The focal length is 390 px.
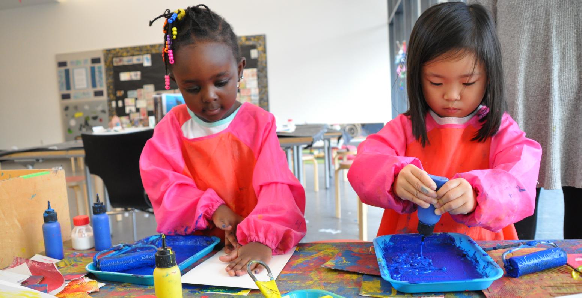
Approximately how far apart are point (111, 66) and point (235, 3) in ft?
8.25

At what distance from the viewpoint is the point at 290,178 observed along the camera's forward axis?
113cm

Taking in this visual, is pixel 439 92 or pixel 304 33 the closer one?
pixel 439 92

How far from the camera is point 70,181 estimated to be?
327 cm

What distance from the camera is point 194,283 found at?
81cm

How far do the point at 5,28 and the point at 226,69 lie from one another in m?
8.36

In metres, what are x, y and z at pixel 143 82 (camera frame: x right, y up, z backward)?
(-2.62, 1.19, -6.95)

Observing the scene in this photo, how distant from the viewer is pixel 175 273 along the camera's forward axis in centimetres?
66

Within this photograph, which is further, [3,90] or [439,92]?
[3,90]

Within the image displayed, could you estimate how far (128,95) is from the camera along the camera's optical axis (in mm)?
7000

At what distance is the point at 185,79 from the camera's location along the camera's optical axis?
3.68 feet

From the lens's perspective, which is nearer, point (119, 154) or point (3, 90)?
point (119, 154)

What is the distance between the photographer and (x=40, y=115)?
24.1 feet

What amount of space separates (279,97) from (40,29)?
15.3 feet

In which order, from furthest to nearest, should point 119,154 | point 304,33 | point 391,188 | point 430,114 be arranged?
point 304,33 → point 119,154 → point 430,114 → point 391,188

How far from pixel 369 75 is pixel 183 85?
5741 mm

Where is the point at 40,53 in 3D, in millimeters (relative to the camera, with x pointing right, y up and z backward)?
(-4649, 1775, -7277)

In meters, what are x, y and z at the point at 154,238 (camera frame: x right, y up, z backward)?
(-0.36, -0.24, -1.03)

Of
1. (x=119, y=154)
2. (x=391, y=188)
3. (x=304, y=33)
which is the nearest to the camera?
(x=391, y=188)

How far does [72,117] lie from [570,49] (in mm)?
7724

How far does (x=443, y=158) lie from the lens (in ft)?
3.57

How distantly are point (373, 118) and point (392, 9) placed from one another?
1.75 metres

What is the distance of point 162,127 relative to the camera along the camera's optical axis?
1.26 metres
